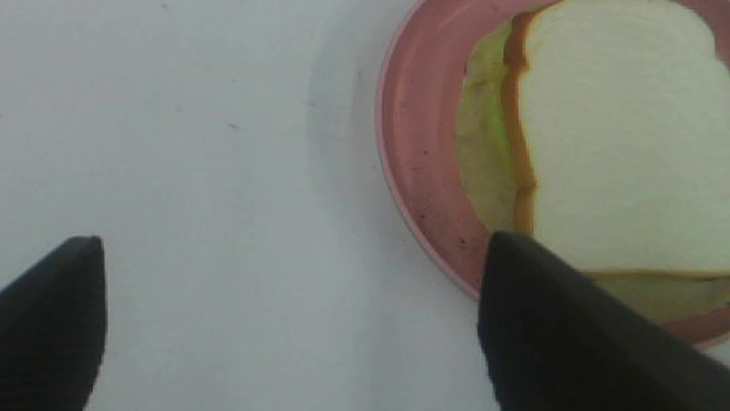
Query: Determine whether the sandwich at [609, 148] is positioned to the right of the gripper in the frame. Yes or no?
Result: Yes
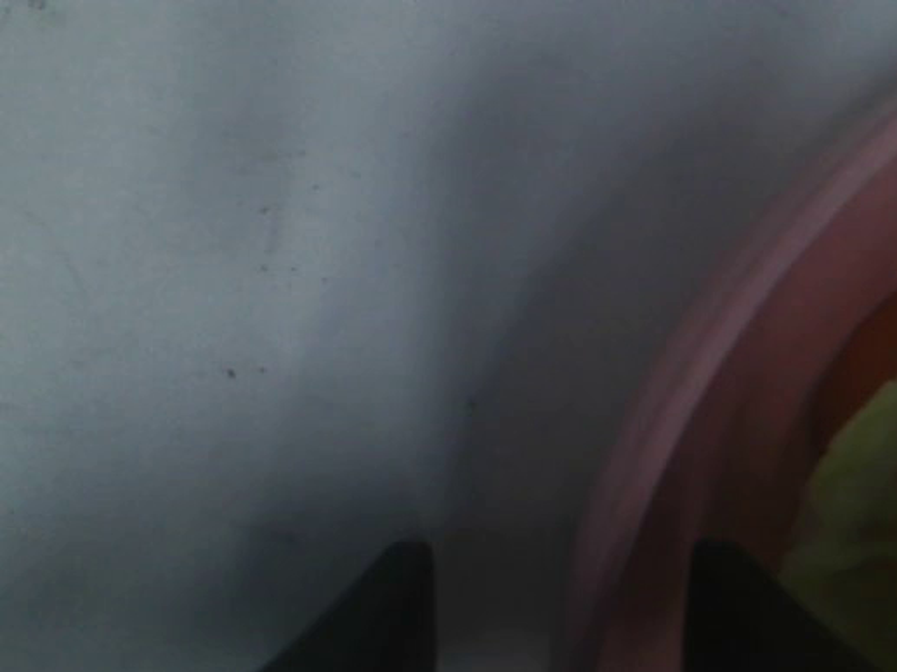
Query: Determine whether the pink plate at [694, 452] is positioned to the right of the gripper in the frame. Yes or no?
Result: Yes
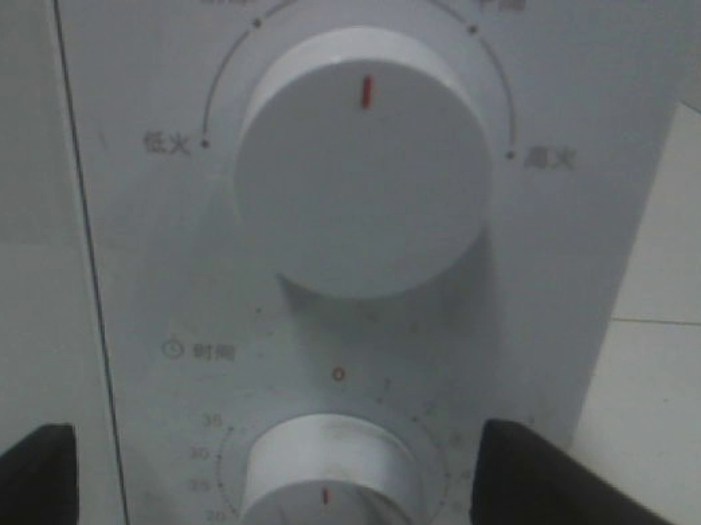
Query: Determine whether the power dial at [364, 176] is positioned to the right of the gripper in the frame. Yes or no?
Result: Yes
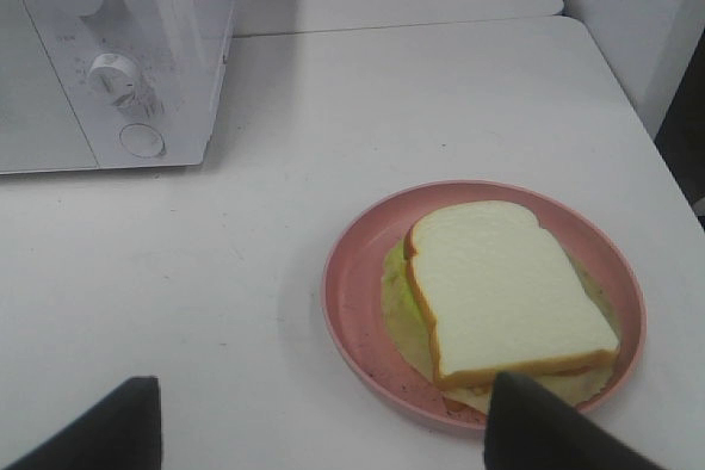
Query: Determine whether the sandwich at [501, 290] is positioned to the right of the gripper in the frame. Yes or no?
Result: Yes
